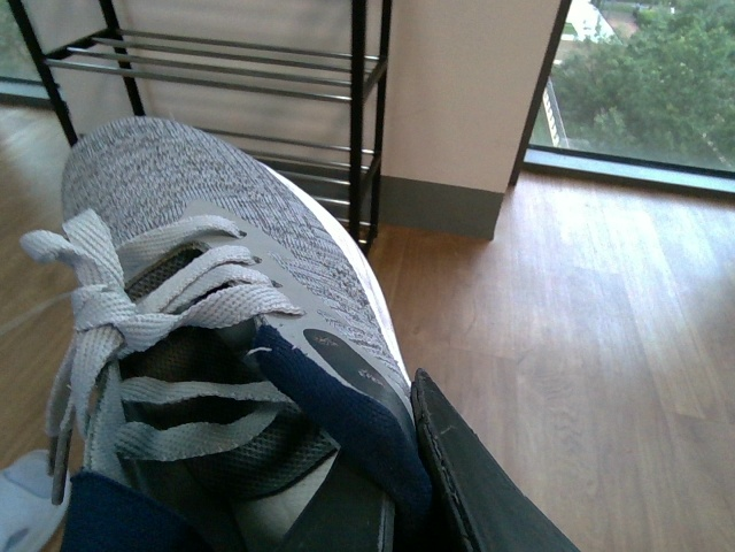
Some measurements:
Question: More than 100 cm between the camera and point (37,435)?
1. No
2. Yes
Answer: 1

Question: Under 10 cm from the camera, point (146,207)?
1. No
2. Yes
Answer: 1

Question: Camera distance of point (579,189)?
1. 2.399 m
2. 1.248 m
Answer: 2

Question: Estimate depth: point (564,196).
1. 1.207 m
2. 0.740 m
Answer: 1

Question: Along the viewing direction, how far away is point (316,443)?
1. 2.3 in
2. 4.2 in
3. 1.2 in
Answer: 2

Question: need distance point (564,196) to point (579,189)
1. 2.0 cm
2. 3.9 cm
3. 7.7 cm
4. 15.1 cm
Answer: 3

